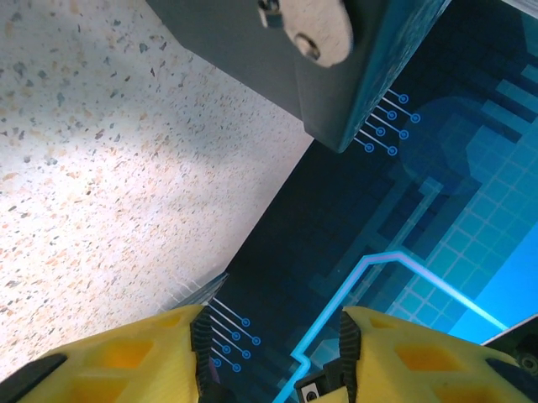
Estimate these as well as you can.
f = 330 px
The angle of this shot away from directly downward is 82 deg.
